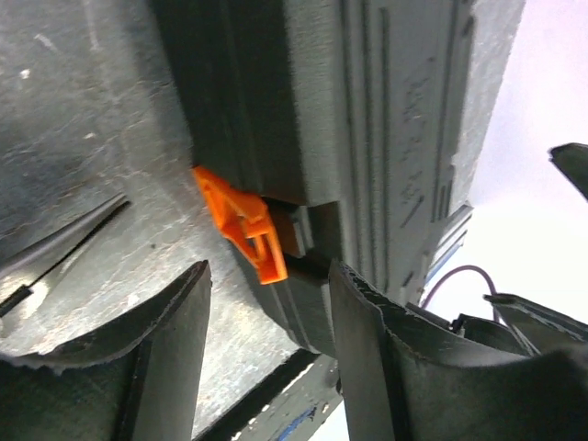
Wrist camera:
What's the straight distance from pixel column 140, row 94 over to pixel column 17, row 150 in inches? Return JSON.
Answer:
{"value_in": 1.7}
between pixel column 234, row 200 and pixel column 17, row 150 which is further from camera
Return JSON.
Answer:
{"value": "pixel column 234, row 200"}
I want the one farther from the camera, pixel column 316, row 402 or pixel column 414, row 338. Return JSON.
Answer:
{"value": "pixel column 316, row 402"}
